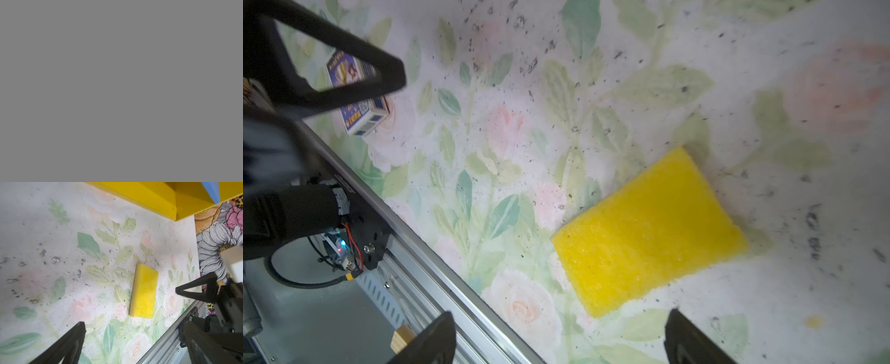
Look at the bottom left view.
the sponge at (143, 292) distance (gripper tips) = 15.3 cm.
